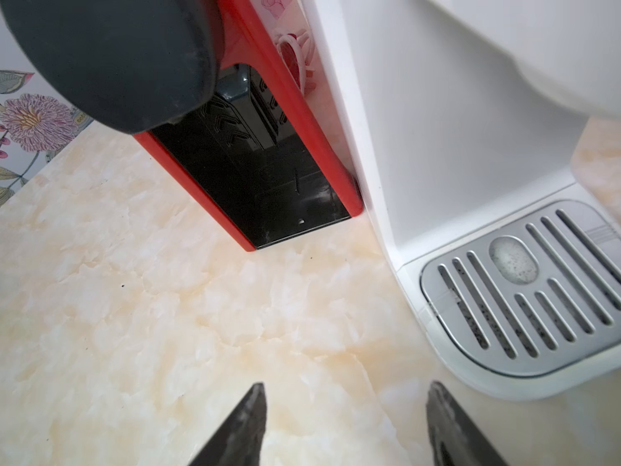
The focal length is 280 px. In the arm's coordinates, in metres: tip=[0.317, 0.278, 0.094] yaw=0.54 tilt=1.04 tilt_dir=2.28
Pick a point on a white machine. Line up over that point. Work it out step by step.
White machine: at (535, 293)
Where the gripper would land: (386, 414)
Offset right in the picture ≈ 0.086 m
Offset up in the picture ≈ 0.051 m
Picture right, in the arm's axes = (cos(yaw), sin(yaw)) = (cos(0.54), sin(0.54)) = (0.858, 0.514)
Picture up, in the arm's axes = (-sin(yaw), cos(yaw)) = (-0.514, 0.858)
Move = offset right * picture right + offset up * picture up = 0.086 * (0.858, 0.514) + 0.051 * (-0.514, 0.858) = (0.048, 0.088) m
New position = tip + move = (0.317, 0.278) + (0.048, 0.088) = (0.365, 0.366) m
Length of the move = sqrt(0.048^2 + 0.088^2) = 0.100 m
Lined up already (within 0.02 m)? 0.100 >= 0.02, so no
